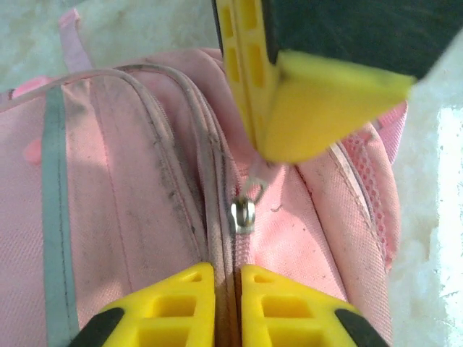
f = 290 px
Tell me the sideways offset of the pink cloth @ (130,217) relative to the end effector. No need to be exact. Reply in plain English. The left/right displacement of the pink cloth @ (130,217) relative to the tool tip is 4 cm left.
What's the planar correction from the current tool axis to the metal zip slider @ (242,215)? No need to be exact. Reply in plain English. In the wrist camera view, aligning the jaws with the metal zip slider @ (242,215) takes a move of 0 cm right and 2 cm up.
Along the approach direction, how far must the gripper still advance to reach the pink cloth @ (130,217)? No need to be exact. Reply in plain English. In the gripper's forward direction, the gap from the tips to the pink cloth @ (130,217) measures 3 cm.
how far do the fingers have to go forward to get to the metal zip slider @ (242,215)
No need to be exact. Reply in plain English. The forward offset of the metal zip slider @ (242,215) from the gripper's fingertips along the approach axis is 1 cm.
